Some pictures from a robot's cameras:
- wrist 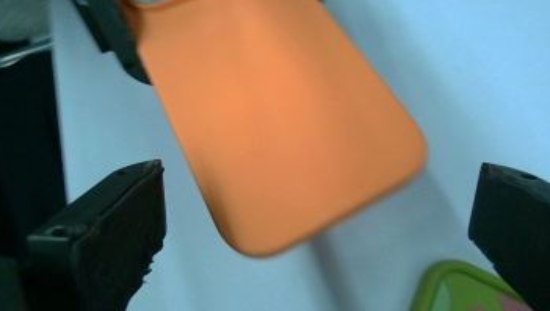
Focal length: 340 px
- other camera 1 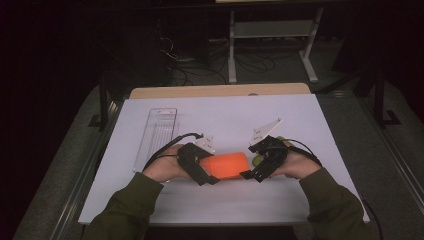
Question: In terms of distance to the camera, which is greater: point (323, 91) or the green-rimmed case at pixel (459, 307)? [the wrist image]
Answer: the green-rimmed case at pixel (459, 307)

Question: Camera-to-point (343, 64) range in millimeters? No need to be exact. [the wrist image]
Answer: approximately 134mm

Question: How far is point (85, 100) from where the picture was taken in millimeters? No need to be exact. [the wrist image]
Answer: approximately 234mm

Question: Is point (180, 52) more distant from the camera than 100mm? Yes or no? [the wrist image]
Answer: yes

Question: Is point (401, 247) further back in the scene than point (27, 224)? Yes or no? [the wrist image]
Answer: no

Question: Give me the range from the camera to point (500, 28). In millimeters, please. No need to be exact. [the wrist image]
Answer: approximately 227mm

